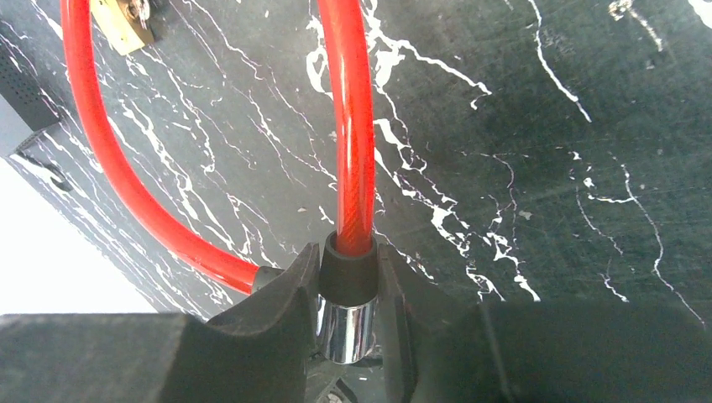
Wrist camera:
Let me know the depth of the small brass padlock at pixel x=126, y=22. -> about 21.3 cm
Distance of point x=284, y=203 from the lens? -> about 26.2 cm
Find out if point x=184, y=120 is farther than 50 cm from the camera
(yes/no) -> no
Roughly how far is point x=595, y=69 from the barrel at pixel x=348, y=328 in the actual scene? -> about 13.2 cm
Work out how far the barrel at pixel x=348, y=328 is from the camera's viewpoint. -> about 14.3 cm
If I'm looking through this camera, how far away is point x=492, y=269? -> about 20.5 cm
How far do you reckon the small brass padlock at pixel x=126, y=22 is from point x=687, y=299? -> about 32.5 cm
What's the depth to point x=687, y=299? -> about 16.1 cm
